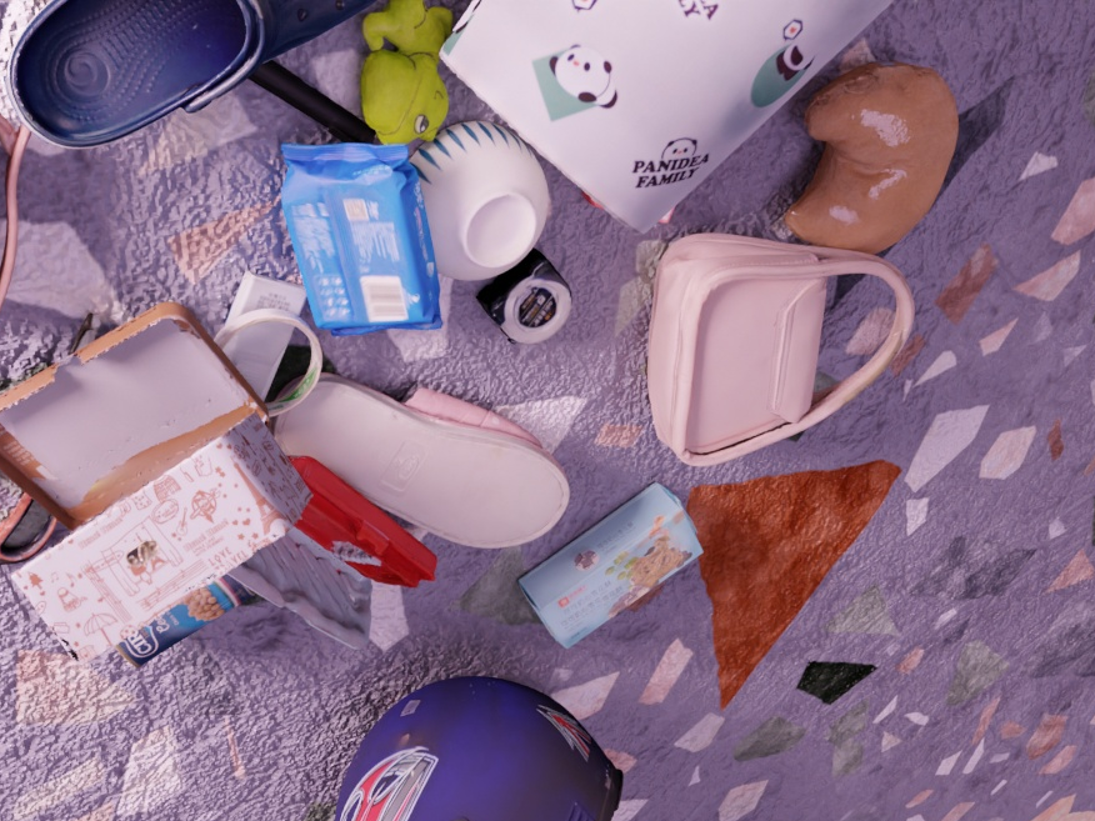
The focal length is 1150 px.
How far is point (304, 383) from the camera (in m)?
0.834
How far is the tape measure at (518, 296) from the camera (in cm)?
92.3
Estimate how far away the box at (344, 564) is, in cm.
93.5
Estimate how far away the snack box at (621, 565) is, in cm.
112.7
